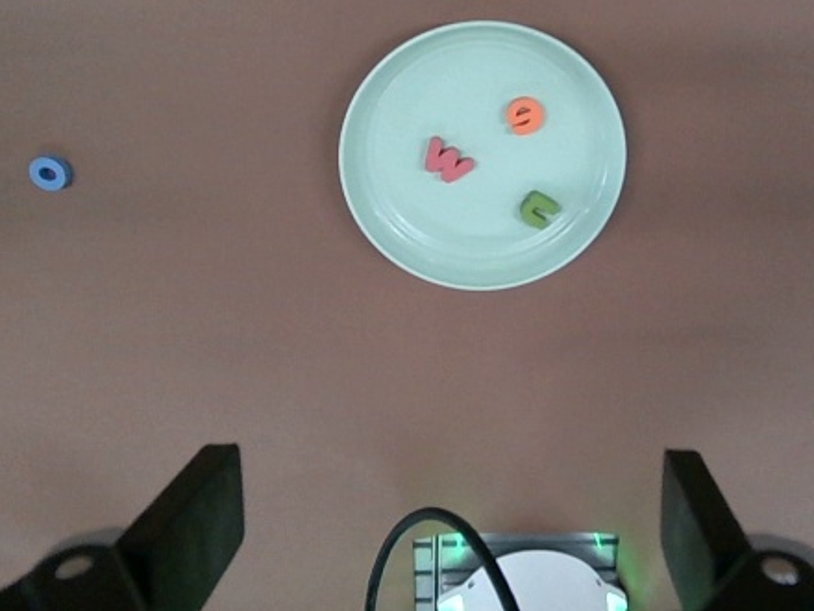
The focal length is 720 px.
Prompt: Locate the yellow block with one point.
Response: I don't see a yellow block.

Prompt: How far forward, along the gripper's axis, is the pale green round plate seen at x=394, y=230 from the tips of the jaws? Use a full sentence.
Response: Counting only the direction the gripper points, the pale green round plate seen at x=394, y=230 is ahead of the jaw tips by 0.368 m.

